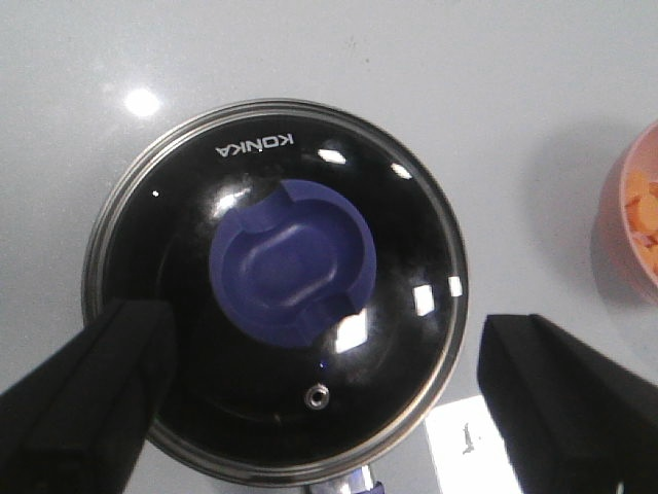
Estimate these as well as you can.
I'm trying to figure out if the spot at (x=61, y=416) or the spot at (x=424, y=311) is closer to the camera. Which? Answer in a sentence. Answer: Comparing how far the spot at (x=61, y=416) and the spot at (x=424, y=311) are from the camera, the nearer is the spot at (x=61, y=416).
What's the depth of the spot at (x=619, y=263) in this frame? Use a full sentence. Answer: The distance between the camera and the spot at (x=619, y=263) comes out to 305 mm.
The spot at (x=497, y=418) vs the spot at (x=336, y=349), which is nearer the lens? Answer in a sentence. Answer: Weighing the spot at (x=497, y=418) against the spot at (x=336, y=349) for camera distance, the nearer is the spot at (x=497, y=418).
